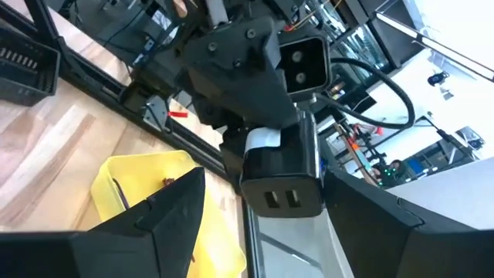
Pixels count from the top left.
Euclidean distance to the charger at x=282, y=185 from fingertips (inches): 0.5
